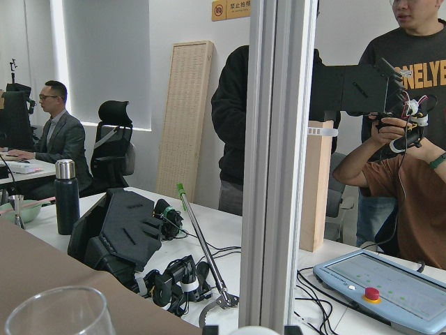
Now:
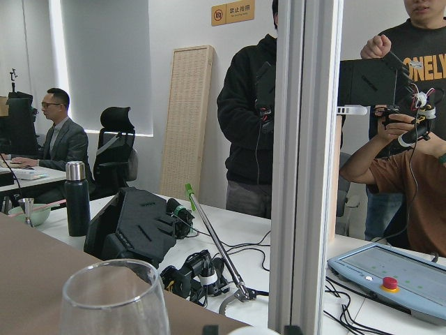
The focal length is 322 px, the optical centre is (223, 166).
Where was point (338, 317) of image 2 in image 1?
[318, 328]
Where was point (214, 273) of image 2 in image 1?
[195, 280]
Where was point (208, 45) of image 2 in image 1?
[208, 40]
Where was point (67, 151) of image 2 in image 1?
[64, 144]
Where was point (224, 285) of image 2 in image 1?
[206, 291]
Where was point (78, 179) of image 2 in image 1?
[68, 177]
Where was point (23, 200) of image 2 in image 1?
[13, 197]
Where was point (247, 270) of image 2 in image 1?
[231, 275]
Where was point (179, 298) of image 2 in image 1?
[155, 308]
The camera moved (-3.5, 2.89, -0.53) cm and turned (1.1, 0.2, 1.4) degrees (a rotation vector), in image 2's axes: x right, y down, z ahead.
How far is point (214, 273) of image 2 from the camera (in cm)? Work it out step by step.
Same point in image 1: (195, 280)
Lens distortion: small
Without the rotation = (195, 280) rotated by (-1.1, -0.2, -1.4) degrees = (197, 288)
Disparity in x = 197 − 214 = -17 px
Pixels from centre = 197 − 223 = -26 px
Depth = (focal length × move right − pixels from centre × move ahead) ÷ disparity = (322 × (-3.5) − (-26) × (-0.53)) ÷ (-17) = (-1127 − 13.78) ÷ (-17) = -1140.78 ÷ (-17) = 67.1 cm
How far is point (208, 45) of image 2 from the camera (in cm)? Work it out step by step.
Same point in image 1: (208, 40)
Lens distortion: small
Without the rotation = (208, 40) rotated by (-1.1, -0.2, -1.4) degrees = (204, 47)
Disparity in x = 204 − 208 = -4 px, too small to triangulate
Depth ≈ 267.4 cm
